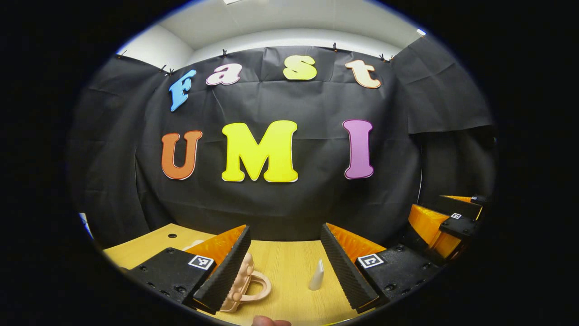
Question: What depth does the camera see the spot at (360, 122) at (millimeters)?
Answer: 586 mm

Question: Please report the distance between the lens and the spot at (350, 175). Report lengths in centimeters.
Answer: 58.4 cm

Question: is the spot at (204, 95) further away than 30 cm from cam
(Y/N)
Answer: Y

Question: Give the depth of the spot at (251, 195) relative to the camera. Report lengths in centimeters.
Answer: 58.5 cm

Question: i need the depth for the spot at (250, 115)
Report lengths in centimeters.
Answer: 60.0 cm

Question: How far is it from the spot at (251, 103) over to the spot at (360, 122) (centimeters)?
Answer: 52.3 cm

